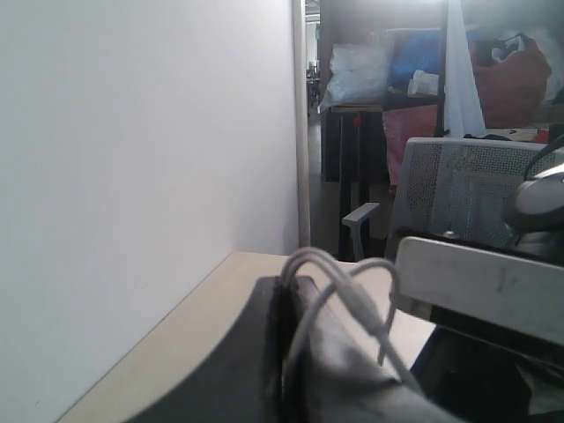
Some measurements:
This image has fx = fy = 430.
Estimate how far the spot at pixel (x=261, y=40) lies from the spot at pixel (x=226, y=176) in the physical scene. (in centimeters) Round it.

34 cm

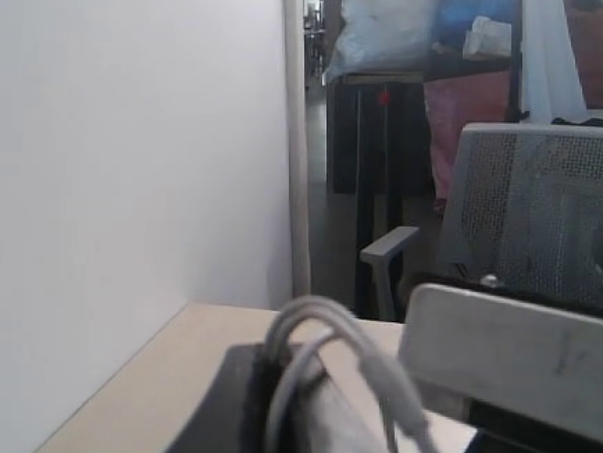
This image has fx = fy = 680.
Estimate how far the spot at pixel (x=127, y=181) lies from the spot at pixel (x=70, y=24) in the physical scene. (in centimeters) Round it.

19 cm

